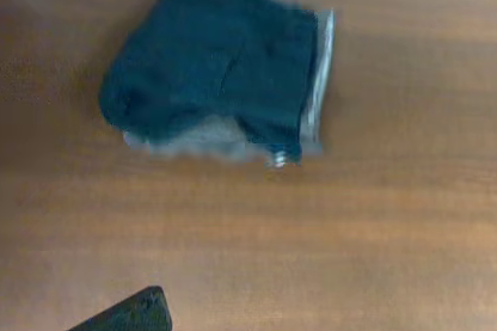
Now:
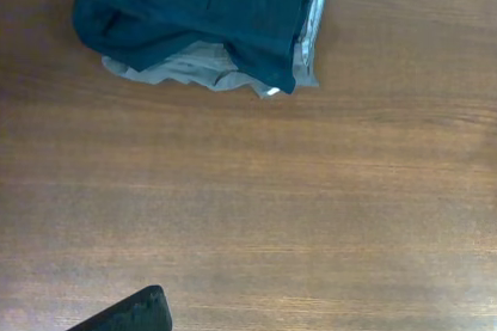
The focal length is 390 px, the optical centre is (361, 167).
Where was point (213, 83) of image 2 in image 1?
[224, 153]
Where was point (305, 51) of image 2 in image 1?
[311, 121]
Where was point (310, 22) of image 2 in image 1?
[315, 94]
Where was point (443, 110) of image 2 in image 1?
[444, 171]
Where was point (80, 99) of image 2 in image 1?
[100, 172]
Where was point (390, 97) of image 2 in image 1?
[392, 160]
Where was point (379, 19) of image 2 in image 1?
[379, 88]
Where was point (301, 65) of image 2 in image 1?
[307, 134]
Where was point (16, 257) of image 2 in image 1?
[29, 329]
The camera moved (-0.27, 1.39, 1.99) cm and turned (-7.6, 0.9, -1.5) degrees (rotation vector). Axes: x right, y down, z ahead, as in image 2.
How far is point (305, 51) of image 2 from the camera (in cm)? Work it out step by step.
In image 1: (311, 121)
Lens distortion: small
Corrected for the turn = (311, 121) rotated by (7.6, -0.9, 1.5) degrees = (305, 66)
Parallax in y = 66 - 51 = 15 px
Pixels from centre = 66 - 167 = -101 px
Depth = (focal length · move down - pixels from centre · move ahead) / parallax = (390 · 1.39 - (-101) · 1.99) / 15 = (542.1 - (-200.99)) / 15 = 743.09 / 15 = 49.5 cm
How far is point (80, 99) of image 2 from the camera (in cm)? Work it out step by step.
In image 1: (100, 172)
Lens distortion: small
Corrected for the turn = (100, 172) rotated by (7.6, -0.9, 1.5) degrees = (89, 113)
Parallax in y = 113 - 99 = 14 px
Pixels from centre = 113 - 167 = -54 px
Depth = (focal length · move down - pixels from centre · move ahead) / parallax = (390 · 1.39 - (-54) · 1.99) / 14 = (542.1 - (-107.46)) / 14 = 649.56 / 14 = 46.4 cm
